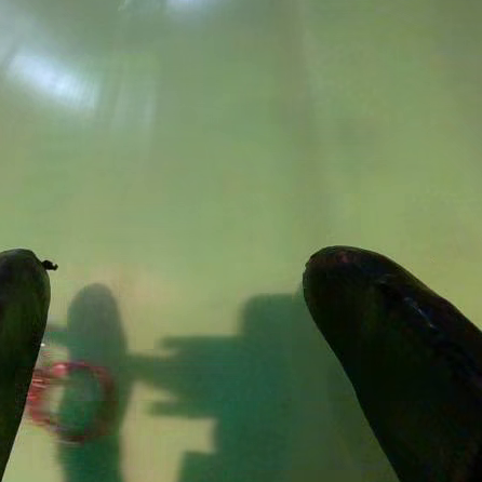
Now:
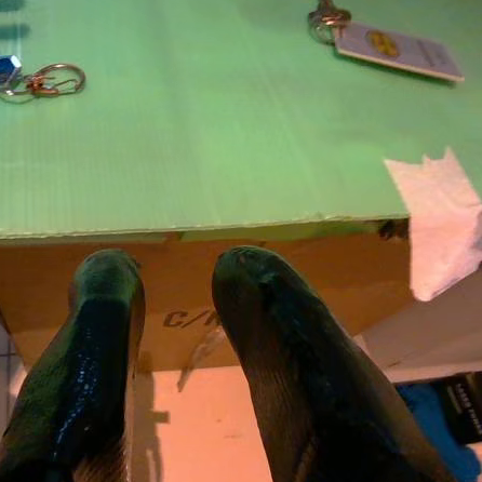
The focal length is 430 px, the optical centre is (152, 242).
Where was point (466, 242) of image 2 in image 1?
out of view
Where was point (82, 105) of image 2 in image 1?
out of view
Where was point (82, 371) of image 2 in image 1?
on the gripper
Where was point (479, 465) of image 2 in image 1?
out of view
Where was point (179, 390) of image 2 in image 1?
out of view
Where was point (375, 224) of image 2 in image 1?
out of view
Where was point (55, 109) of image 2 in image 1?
out of view
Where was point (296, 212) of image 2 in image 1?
out of view
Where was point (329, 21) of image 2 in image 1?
out of view
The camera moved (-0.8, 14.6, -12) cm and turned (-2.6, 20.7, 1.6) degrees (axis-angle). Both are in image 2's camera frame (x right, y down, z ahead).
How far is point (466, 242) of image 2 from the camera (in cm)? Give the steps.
Same point in image 1: out of view, so can't triangulate
Estimated depth ≈ 20.0 cm
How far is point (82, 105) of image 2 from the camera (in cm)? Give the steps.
Same point in image 1: out of view, so can't triangulate
Estimated depth ≈ 21.1 cm
